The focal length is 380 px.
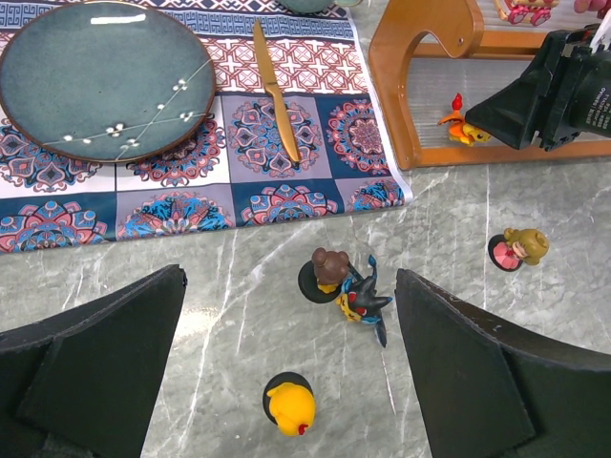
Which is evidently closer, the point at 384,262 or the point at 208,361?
the point at 208,361

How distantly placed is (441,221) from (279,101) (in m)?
0.242

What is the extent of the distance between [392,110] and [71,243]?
381 mm

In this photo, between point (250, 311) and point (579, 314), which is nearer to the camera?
point (250, 311)

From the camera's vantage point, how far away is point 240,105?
0.441 m

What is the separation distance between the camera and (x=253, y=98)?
0.448 metres

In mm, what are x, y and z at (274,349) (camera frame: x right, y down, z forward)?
(-28, 113, 358)

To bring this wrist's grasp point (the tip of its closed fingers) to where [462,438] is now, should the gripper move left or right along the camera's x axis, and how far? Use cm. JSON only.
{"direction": "right", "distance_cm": 4.2}

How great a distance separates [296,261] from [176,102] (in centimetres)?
22.2

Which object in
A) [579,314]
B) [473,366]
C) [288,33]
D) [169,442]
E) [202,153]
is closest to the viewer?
[473,366]

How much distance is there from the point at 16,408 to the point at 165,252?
1.042 ft

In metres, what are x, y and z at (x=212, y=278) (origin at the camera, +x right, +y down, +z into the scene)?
(-0.091, 0.046, 0.369)

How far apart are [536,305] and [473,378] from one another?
1.396 ft

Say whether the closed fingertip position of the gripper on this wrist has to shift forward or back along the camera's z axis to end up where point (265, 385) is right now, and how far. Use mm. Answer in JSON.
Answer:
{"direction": "forward", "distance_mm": 196}

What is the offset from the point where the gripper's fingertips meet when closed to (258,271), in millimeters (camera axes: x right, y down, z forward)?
(-41, 23, 231)

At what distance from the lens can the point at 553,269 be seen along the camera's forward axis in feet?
1.487

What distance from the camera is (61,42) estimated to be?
40.5 cm

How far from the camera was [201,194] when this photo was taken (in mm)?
393

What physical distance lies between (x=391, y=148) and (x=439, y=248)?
13.7cm

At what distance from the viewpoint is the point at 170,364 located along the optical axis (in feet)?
1.101

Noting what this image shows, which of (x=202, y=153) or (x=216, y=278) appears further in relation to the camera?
(x=202, y=153)

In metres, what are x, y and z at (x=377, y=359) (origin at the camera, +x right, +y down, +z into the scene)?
(0.074, 0.128, 0.374)

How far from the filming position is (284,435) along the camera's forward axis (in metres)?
0.334

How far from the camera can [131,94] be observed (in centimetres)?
40.8

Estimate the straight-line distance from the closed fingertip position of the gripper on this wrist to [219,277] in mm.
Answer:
237

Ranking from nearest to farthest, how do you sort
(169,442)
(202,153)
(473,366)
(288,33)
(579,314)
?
(473,366) → (169,442) → (202,153) → (579,314) → (288,33)

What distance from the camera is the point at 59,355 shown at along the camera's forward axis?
7.4cm
